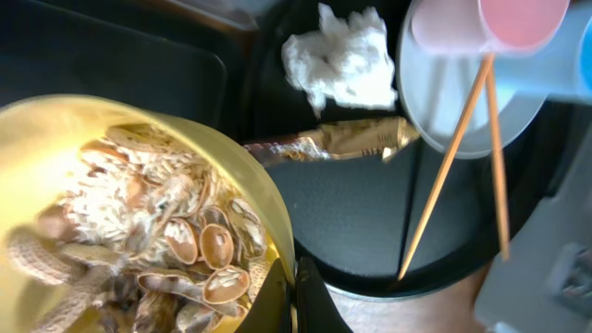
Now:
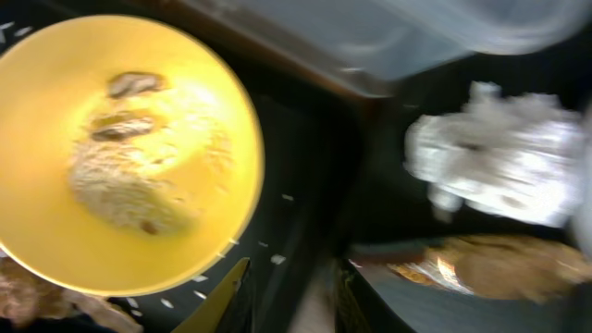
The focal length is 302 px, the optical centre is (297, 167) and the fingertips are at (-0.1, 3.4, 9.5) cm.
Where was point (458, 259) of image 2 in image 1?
[322, 136]
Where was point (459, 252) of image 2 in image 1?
[324, 132]
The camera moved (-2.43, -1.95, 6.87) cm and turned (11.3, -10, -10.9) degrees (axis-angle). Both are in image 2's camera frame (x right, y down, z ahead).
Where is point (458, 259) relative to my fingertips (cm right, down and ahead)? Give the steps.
In image 1: (322, 136)
Lens distortion: small
With the camera's turn undone = (322, 136) rotated by (-11.3, 10, 10.9) degrees = (376, 206)
Parallax in x = 376 - 458 = -82 px
Pixels from centre = 376 - 297 = 79 px
Depth = (focal length · move right - pixels from centre · move ahead) / parallax = (302 · (-2.43) - 79 · 6.87) / (-82) = (-733.86 - 542.73) / (-82) = -1276.59 / (-82) = 15.6 cm
Right of the camera = (x - centre x) · depth / focal length = (458 - 297) · 15.6 / 302 = 8.3 cm
Down from the camera = (y - centre y) · depth / focal length = (259 - 167) · 15.6 / 302 = 4.8 cm
Offset = (right, down, depth) - fingertips = (8.3, 4.8, 15.6) - (-0.1, 3.4, 9.5) = (8.4, 1.4, 6.1) cm
Would closing now pinch that exact spot? no
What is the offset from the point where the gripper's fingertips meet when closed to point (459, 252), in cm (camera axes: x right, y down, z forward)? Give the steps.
In image 1: (324, 132)
Lens distortion: small
With the camera's turn undone = (324, 132) rotated by (-11.3, 10, 10.9) degrees = (379, 202)
Parallax in x = 379 - 459 = -80 px
Pixels from centre = 379 - 297 = 82 px
Depth = (focal length · move right - pixels from centre · move ahead) / parallax = (302 · (-2.43) - 82 · 6.87) / (-80) = (-733.86 - 563.34) / (-80) = -1297.2 / (-80) = 16.2 cm
Right of the camera ≈ 8.8 cm
Down from the camera ≈ 4.7 cm
Offset = (right, down, depth) - fingertips = (8.8, 4.7, 16.2) - (-0.1, 3.4, 9.5) = (8.9, 1.3, 6.7) cm
Would closing now pinch that exact spot? no
